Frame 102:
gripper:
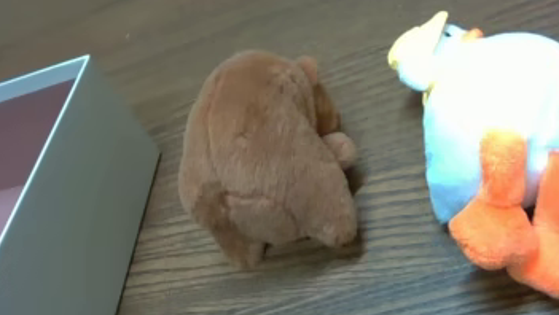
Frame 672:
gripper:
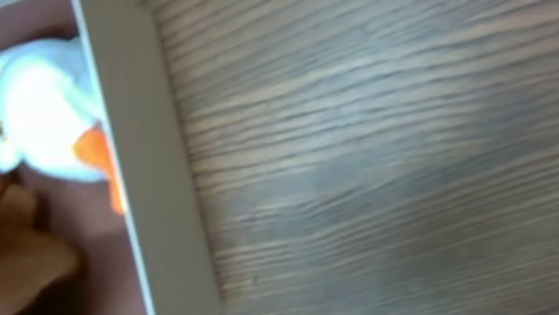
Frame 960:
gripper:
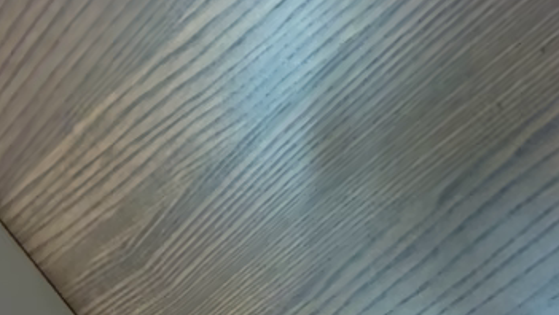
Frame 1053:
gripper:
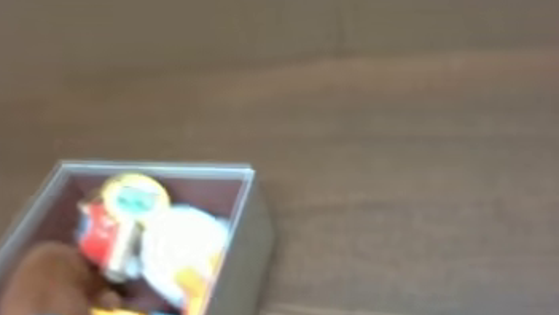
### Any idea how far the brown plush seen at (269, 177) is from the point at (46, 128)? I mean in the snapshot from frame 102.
~8.4 inches.

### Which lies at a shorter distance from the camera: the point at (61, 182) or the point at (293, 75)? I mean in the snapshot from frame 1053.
The point at (61, 182).

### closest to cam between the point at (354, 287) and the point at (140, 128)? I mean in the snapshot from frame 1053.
The point at (354, 287).

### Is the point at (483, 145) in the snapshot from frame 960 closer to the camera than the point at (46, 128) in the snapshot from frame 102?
Yes.

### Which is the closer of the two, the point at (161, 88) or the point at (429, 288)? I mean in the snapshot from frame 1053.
The point at (429, 288).

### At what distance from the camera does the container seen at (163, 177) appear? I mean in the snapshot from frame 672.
~11.0 inches.

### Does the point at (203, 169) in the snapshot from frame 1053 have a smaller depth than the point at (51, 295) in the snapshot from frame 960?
No.

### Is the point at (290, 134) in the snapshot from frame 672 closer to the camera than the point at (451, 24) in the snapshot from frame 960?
No.

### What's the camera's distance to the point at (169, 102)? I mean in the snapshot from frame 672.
~12.4 inches.

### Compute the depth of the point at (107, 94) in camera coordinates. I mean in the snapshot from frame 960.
~12.0 inches.

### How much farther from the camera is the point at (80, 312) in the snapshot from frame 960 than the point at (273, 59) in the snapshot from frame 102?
2.9 inches.

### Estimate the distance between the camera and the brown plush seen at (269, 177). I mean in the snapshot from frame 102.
~9.1 inches.

